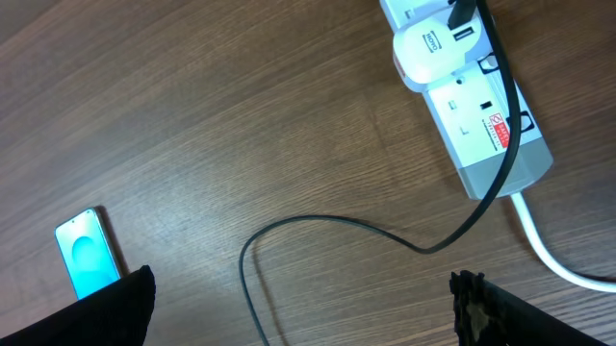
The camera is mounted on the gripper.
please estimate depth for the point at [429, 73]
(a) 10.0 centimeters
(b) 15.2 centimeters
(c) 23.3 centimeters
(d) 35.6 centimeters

c

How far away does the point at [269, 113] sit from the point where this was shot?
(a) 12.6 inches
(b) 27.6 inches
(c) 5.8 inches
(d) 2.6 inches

a

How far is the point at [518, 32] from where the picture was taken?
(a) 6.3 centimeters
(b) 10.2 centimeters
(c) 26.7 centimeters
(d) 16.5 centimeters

c

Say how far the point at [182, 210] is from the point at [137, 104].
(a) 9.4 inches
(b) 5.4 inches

b

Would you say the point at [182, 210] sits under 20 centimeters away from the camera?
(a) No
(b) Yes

a

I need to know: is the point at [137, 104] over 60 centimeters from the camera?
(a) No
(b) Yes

a

